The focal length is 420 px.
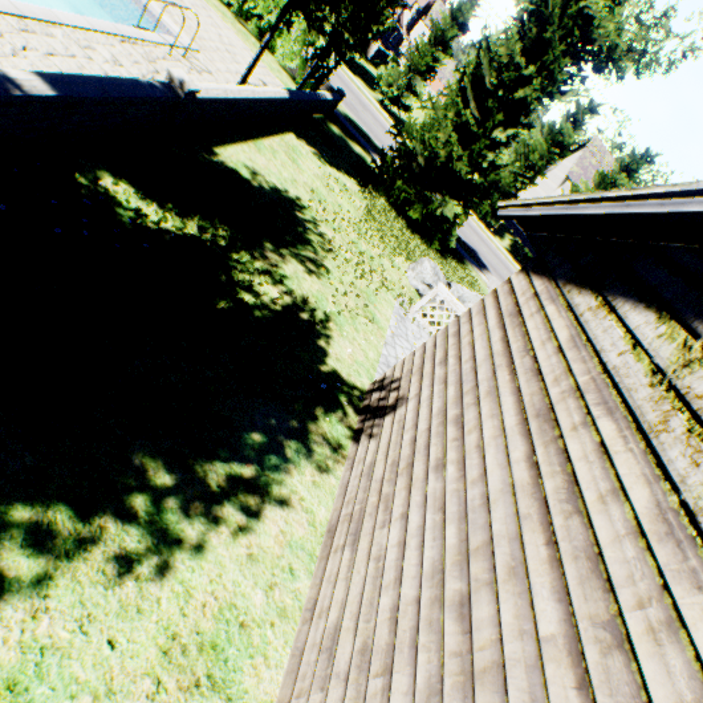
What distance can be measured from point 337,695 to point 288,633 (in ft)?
3.44

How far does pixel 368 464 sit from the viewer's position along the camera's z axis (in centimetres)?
548

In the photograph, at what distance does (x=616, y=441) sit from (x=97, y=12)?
51.8ft

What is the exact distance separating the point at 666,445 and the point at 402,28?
8062 cm

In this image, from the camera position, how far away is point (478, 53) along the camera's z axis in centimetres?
1407

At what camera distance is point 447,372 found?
565 cm

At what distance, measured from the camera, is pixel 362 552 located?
13.7 ft

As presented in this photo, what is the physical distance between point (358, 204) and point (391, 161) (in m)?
2.89

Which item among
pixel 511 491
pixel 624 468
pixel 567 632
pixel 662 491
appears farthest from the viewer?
pixel 511 491

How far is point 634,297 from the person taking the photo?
3.83m

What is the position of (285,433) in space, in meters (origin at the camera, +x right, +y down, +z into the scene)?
(-0.88, 1.09, 5.61)

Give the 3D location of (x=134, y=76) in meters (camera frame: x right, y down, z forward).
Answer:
(-4.26, -5.37, 8.58)

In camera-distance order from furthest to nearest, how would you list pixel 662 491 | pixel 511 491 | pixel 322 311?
pixel 322 311 > pixel 511 491 > pixel 662 491

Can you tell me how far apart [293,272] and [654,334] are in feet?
20.7

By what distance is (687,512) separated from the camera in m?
2.22

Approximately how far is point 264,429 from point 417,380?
2.32 metres

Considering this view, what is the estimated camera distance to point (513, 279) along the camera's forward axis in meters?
6.17

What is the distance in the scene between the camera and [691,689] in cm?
171

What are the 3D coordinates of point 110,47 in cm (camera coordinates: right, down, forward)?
(-472, -594, 861)

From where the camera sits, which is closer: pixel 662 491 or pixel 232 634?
pixel 662 491

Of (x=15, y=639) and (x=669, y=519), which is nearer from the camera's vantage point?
(x=669, y=519)

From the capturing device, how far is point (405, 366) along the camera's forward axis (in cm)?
702

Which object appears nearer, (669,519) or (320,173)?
(669,519)
